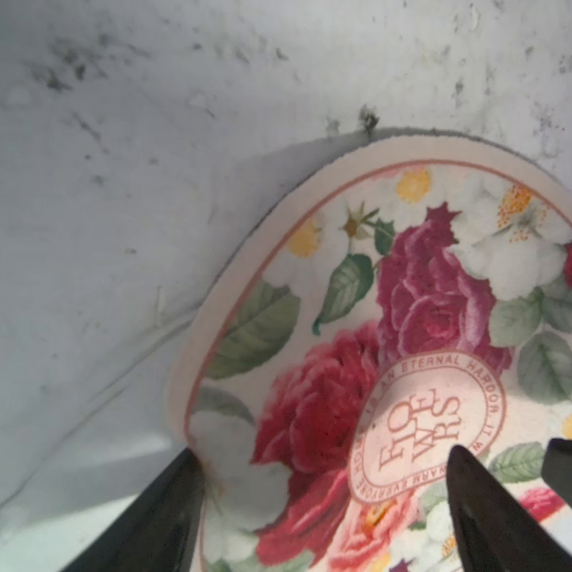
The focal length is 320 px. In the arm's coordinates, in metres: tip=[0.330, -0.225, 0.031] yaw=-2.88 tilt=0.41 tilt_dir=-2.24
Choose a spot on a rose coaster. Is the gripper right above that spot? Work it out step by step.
Rose coaster: pixel (395, 326)
Spot straight below the gripper: (321, 440)
Error right in the image: about 0.027 m
Error up in the image: about 0.033 m
Image right, in the arm's axes = (cos(yaw), sin(yaw)) = (cos(-2.88), sin(-2.88)) = (-0.966, -0.259)
Image up, in the arm's axes = (-sin(yaw), cos(yaw)) = (0.259, -0.966)
Move = error right * image right + error up * image up = 0.027 * (-0.966, -0.259) + 0.033 * (0.259, -0.966) = (-0.018, -0.039) m
Target = tip + move = (0.330, -0.225) + (-0.018, -0.039) = (0.312, -0.264) m
Length of the move = sqrt((-0.018)^2 + (-0.039)^2) = 0.043 m
Lined up (within 0.02 m)? 0.043 >= 0.02, so no
